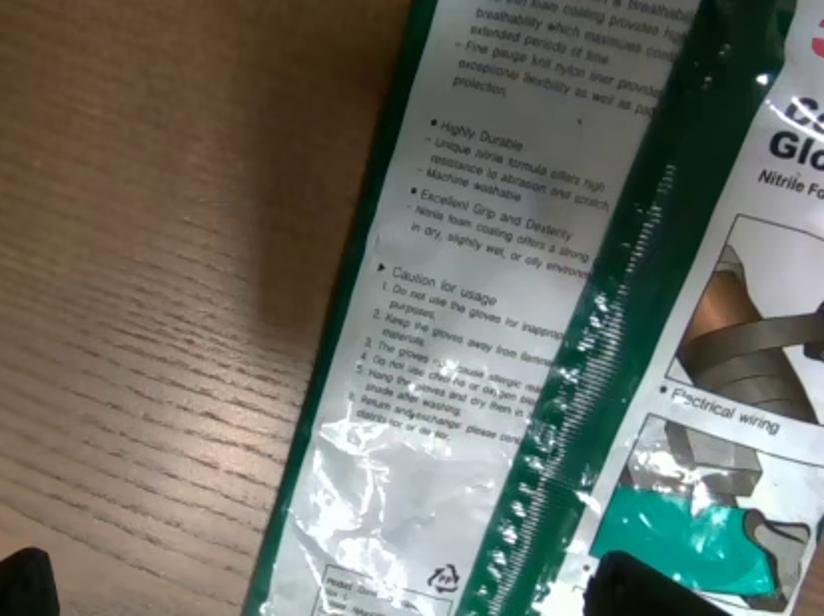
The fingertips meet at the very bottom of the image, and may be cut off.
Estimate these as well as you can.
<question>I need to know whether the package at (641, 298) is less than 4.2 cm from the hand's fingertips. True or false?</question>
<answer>False.</answer>
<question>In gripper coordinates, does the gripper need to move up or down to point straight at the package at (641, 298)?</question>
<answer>Up.</answer>
